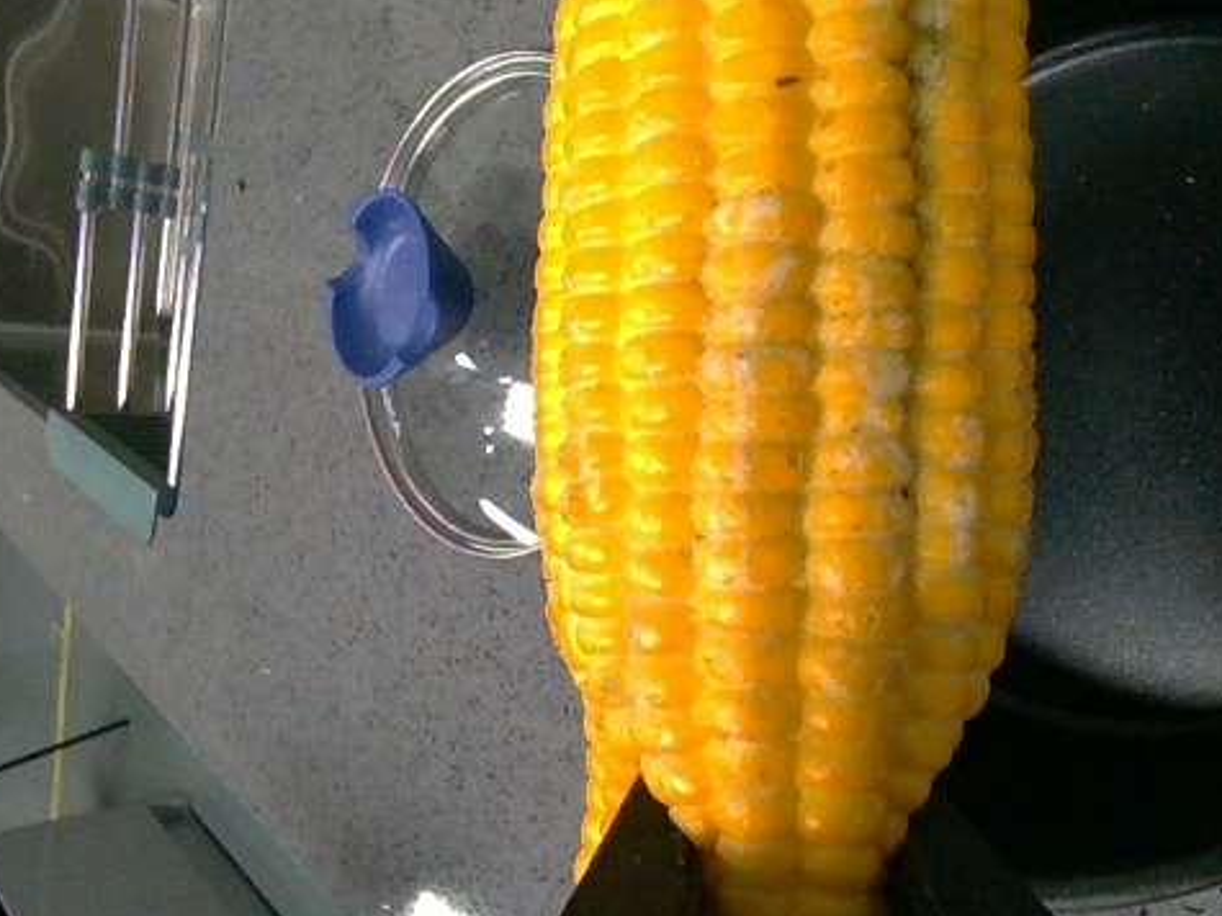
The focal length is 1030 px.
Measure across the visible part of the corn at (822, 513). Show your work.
Actual span ≈ 4.1 cm
Edges: (538, 513), (1027, 513)
Apparent span = 1027 - 538 = 489 px
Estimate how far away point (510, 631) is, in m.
0.36
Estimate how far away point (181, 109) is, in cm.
53.9
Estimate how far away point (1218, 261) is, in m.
0.20
